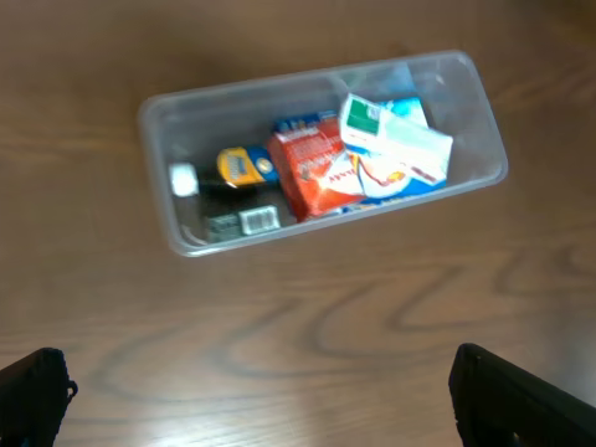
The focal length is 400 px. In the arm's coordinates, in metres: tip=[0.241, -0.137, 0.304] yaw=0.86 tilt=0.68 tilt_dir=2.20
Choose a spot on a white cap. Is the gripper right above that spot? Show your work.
White cap: at (181, 169)
Going straight down, the gripper lands at: (191, 322)
Offset right in the image ≈ -0.016 m
Offset up in the image ≈ 0.146 m
Image right, in the arm's axes = (cos(yaw), sin(yaw)) = (cos(0.86), sin(0.86)) = (0.652, 0.758)
Image up, in the arm's axes = (-sin(yaw), cos(yaw)) = (-0.758, 0.652)
Move = offset right · image right + offset up · image up = -0.016 · (0.652, 0.758) + 0.146 · (-0.758, 0.652) = (-0.121, 0.083) m
Target = tip + move = (0.241, -0.137) + (-0.121, 0.083) = (0.120, -0.054) m
Distance to move = √((-0.121)² + 0.083²) = 0.147 m
Lined up (within 0.02 m)? 0.147 ≥ 0.02, so no
